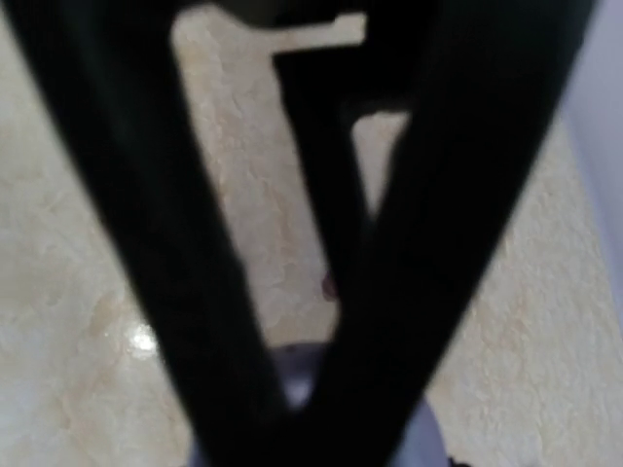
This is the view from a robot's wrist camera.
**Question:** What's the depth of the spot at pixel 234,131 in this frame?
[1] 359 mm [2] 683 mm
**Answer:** [1]

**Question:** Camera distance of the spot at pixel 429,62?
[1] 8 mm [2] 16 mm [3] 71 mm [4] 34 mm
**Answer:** [4]

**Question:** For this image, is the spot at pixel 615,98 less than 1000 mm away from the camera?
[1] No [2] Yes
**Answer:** [2]

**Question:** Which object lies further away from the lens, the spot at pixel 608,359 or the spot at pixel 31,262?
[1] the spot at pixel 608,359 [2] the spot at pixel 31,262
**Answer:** [1]

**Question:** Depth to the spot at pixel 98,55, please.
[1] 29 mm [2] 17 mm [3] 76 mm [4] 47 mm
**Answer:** [4]

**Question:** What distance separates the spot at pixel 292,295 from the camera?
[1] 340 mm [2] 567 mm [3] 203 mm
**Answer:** [1]

